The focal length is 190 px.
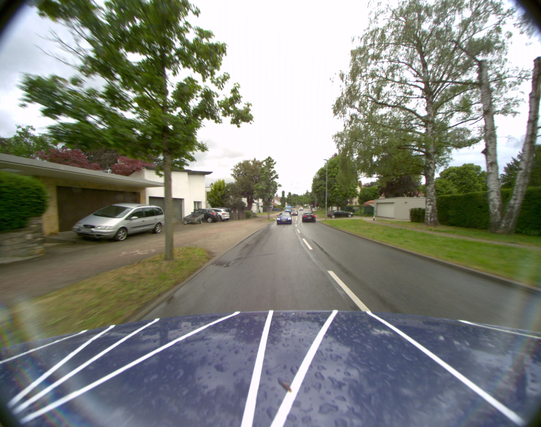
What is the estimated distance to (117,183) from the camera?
10688 mm

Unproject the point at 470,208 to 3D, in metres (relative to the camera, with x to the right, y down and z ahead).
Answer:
(14.43, -0.49, 13.81)

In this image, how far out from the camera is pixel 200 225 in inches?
722

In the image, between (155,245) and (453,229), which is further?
(453,229)

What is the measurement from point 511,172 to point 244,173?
57.1 metres

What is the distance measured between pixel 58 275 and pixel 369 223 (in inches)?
790

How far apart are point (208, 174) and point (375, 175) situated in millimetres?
22631

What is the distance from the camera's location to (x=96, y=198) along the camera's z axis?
35.6 ft

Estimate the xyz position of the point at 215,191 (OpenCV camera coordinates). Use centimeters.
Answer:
(-1004, -430, 3413)

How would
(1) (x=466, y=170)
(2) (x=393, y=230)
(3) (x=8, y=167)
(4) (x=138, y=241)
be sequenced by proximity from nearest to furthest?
(3) (x=8, y=167) < (4) (x=138, y=241) < (2) (x=393, y=230) < (1) (x=466, y=170)

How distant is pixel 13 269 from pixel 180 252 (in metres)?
4.16

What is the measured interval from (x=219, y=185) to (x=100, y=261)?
29446mm

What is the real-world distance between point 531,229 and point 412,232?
240 inches

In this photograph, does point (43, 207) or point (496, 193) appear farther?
point (496, 193)

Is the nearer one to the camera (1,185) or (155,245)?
(1,185)

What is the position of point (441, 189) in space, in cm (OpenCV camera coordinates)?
(2660, -410, 2968)

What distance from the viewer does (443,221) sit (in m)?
16.5

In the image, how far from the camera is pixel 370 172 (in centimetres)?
1602

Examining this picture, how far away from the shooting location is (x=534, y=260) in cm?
535

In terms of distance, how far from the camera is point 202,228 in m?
16.2

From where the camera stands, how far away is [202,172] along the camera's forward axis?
26.3m

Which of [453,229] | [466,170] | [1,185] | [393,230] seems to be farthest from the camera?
[466,170]

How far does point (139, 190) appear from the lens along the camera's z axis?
13579mm
